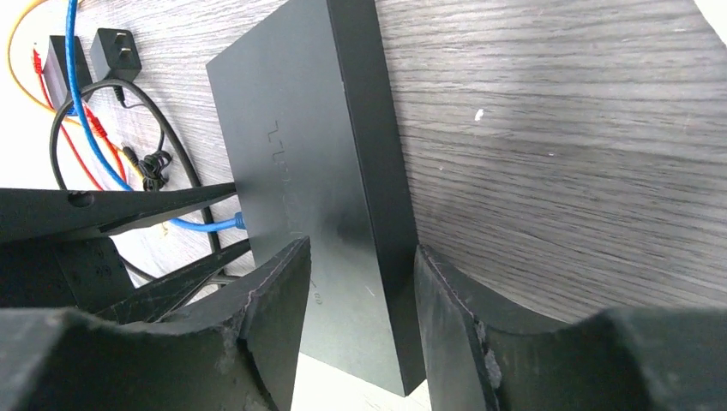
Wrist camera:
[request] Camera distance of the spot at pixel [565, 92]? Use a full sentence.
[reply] As far as I can tell, the spot at pixel [565, 92] is 103 mm from the camera.
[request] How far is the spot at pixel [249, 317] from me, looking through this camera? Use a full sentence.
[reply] From the viewpoint of this photo, the spot at pixel [249, 317] is 75 mm away.
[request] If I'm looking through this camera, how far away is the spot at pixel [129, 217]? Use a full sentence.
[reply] Measured from the camera, the spot at pixel [129, 217] is 175 mm away.
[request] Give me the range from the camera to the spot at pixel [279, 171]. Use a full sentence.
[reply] The estimated depth of the spot at pixel [279, 171] from the camera is 167 mm.
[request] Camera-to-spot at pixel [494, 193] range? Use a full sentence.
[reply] The camera is separated from the spot at pixel [494, 193] by 125 mm.
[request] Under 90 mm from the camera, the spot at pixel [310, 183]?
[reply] No.
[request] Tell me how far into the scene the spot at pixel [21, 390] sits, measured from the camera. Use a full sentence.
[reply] Looking through the camera, the spot at pixel [21, 390] is about 30 mm away.
